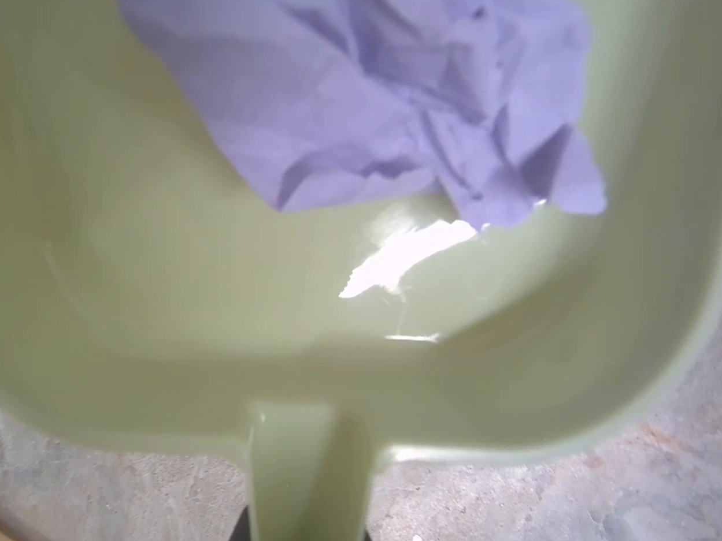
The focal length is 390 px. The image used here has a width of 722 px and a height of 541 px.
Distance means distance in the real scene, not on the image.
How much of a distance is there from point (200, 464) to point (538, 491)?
0.266 meters

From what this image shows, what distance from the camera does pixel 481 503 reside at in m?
0.301

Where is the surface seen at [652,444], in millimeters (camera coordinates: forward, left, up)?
(302, -197, -114)

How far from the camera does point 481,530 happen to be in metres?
0.299

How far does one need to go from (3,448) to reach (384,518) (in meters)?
0.368

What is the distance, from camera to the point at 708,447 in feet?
0.990

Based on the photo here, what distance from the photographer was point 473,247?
0.093 m

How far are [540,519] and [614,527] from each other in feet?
0.153

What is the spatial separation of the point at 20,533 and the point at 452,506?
0.400m

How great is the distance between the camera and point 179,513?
30.3cm

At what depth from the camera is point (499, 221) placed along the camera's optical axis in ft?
0.284

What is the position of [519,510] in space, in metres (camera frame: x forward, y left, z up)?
(0.300, -0.114, -0.167)

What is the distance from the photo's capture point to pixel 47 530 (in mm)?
303

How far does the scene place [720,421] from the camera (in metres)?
0.303
